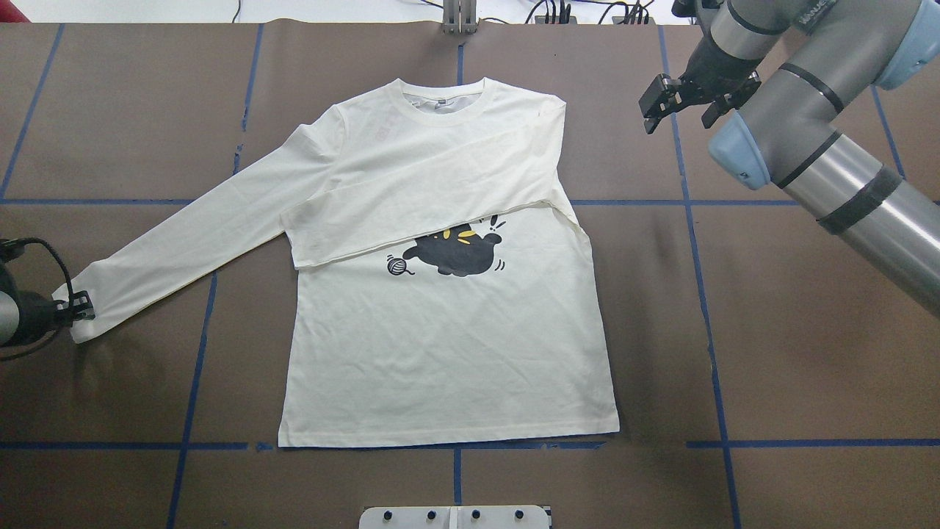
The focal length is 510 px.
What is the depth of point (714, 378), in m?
0.795
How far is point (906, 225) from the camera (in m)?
0.475
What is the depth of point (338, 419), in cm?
76.6
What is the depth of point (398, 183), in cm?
90.3
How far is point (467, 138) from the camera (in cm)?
93.5
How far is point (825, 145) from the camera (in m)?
0.496
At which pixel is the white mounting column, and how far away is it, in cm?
(498, 516), 71.1 cm
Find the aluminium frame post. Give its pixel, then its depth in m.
(460, 16), 0.991 m
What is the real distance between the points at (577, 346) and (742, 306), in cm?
28.1
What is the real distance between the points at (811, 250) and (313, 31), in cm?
100.8
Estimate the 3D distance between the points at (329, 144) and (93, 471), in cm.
61.9
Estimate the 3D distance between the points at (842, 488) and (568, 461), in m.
0.395
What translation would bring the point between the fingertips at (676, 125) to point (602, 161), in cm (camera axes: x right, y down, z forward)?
-6.9, 2.1, 16.4
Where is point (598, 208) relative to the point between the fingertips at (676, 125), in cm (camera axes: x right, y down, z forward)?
-8.6, 11.0, 13.0
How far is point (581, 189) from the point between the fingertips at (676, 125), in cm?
19.5
